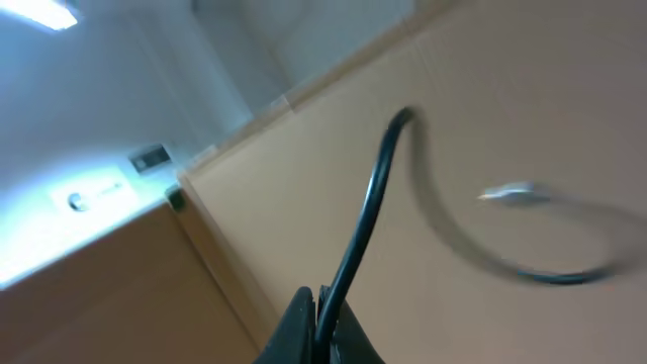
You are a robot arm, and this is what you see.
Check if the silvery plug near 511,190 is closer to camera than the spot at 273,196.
Yes
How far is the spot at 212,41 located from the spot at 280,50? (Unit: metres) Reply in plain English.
I get 0.61 m.
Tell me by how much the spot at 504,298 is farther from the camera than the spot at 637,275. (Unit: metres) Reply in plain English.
Close to 0.13 m.
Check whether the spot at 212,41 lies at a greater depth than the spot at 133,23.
Yes
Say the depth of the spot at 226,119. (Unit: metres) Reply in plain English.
I'd say 2.80 m.
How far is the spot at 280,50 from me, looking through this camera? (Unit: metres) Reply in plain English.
It's 2.92 m away.
